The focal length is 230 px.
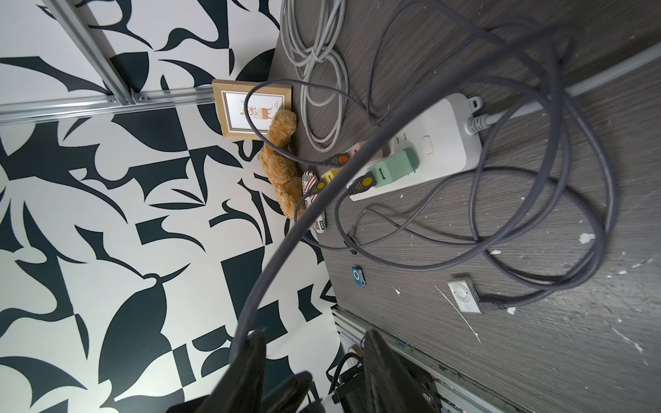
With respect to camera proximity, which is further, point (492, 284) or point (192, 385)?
point (192, 385)

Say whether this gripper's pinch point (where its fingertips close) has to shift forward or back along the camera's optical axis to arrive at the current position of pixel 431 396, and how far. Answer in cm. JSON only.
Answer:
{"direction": "back", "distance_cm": 3.3}

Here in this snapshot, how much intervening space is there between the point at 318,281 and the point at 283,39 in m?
0.638

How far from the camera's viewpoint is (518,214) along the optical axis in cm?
20.8

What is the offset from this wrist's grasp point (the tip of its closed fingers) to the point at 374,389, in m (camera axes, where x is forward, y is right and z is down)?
(-0.008, 0.020, 0.013)

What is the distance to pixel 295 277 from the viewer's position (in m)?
0.751

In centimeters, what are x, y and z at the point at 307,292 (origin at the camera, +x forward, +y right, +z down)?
(75.7, -3.6, 25.7)

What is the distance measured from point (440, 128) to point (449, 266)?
170 mm

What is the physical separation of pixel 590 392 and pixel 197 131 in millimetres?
875

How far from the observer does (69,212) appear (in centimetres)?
57.1

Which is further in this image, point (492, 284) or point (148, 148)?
point (148, 148)

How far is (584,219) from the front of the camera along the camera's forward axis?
18.2 cm

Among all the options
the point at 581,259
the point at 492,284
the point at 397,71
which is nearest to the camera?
the point at 581,259

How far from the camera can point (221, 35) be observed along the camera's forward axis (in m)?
0.553

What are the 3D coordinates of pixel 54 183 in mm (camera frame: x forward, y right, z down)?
(568, -650, -58)

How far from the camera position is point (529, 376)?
0.255m

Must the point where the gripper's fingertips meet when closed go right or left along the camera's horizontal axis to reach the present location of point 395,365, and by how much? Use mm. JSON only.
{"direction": "right", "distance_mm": 25}

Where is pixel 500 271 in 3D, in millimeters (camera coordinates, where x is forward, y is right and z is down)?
(248, 196, 63)

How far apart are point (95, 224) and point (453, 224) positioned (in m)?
0.793

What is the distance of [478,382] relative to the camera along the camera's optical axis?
32.1 cm

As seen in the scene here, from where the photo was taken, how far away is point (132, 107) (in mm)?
638

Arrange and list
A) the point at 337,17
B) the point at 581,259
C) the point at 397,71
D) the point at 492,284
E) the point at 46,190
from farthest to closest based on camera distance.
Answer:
the point at 46,190 > the point at 337,17 > the point at 397,71 > the point at 492,284 > the point at 581,259

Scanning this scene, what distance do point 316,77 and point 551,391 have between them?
544mm

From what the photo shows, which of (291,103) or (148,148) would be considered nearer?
(291,103)

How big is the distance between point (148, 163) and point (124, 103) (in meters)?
0.153

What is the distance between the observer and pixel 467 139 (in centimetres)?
22.6

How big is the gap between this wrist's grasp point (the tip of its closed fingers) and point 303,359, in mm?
743
